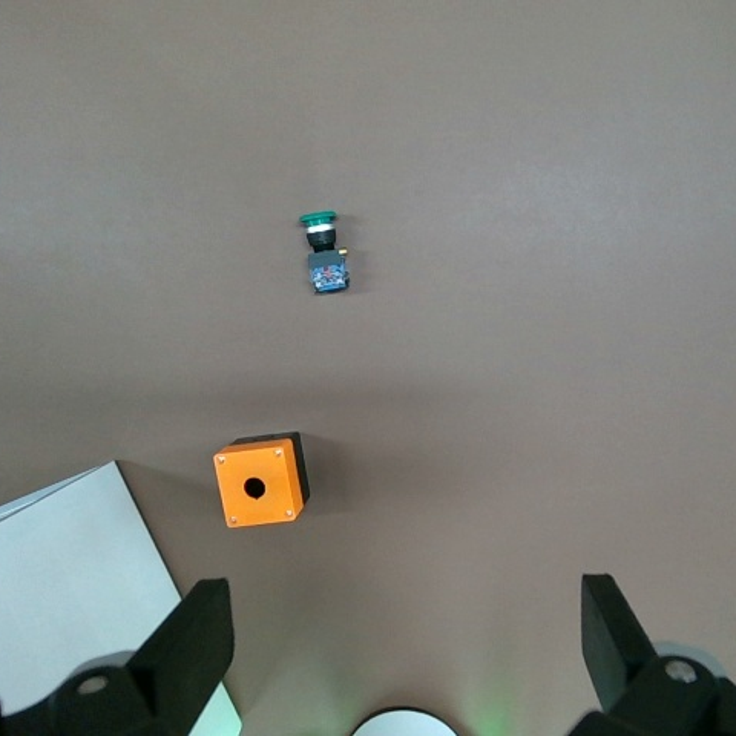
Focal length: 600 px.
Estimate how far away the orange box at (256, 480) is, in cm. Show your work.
Real span ≈ 8.6 cm
Opposite edges: (219, 487), (306, 473)
Span in the image = sqrt((306 - 219)^2 + (487 - 473)^2) = 88 px
Distance from the camera = focal length * real span / span in the image = 600 * 8.6 / 88 = 58.6 cm
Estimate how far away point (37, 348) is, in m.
0.64
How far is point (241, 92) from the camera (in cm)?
59.2
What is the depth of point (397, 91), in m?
0.59
